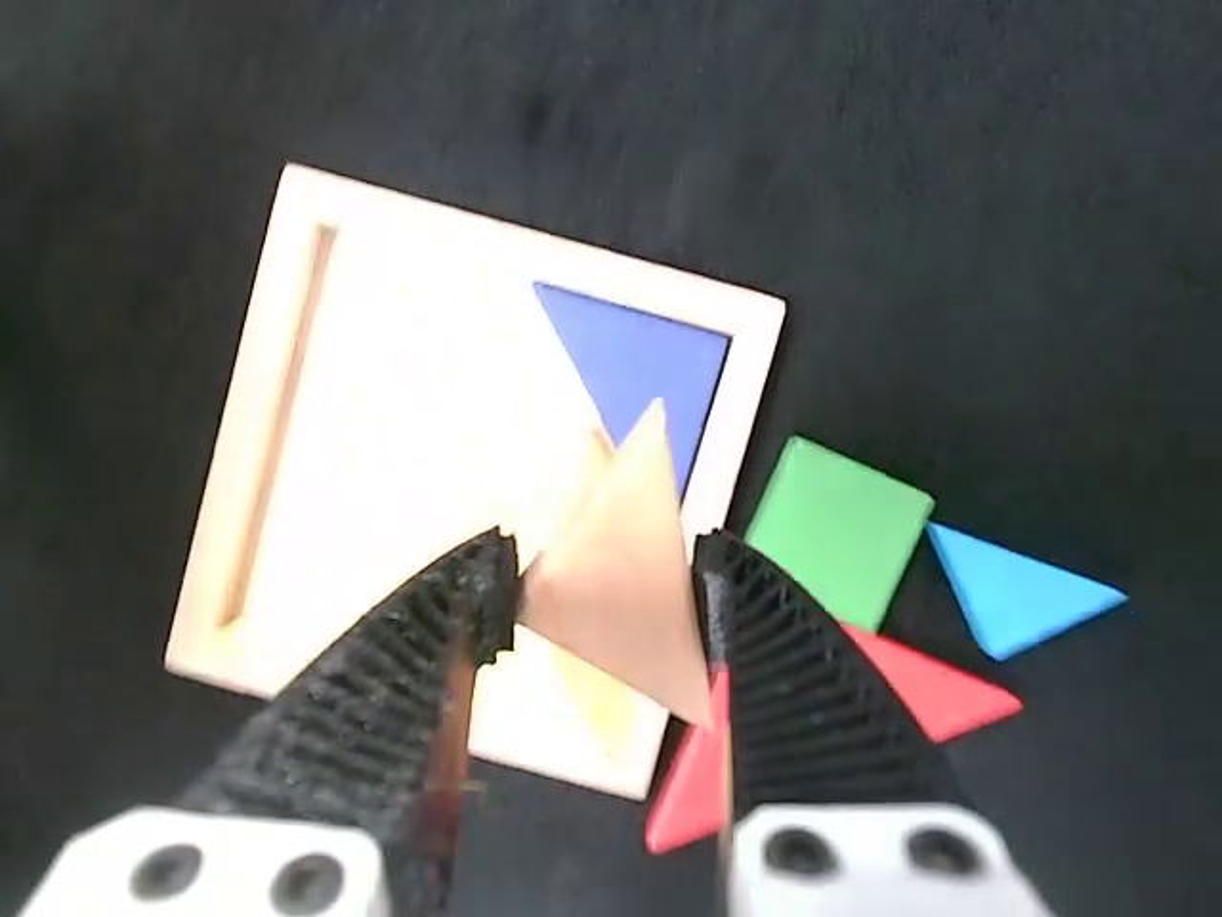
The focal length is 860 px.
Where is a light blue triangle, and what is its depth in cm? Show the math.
Location: (1012, 591)
Edges: (992, 657), (1028, 556)
Size in pixels = sqrt((1028 - 992)^2 + (657 - 556)^2) = 107 px
Actual size ≈ 2.6 cm
Depth = focal length * actual size / size in pixels = 860 * 2.6 / 107 = 20.9 cm
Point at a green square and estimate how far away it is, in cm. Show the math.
Location: (839, 533)
Edges: (760, 499), (906, 566)
Size in pixels = sqrt((906 - 760)^2 + (566 - 499)^2) = 161 px
Actual size ≈ 3.8 cm
Depth = focal length * actual size / size in pixels = 860 * 3.8 / 161 = 20.3 cm
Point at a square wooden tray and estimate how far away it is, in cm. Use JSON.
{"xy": [251, 480], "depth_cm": 21.1}
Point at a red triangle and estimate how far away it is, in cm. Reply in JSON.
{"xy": [936, 694], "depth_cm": 20.8}
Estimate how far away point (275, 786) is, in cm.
8.3
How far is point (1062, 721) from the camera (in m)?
0.216
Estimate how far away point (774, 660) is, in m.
0.104
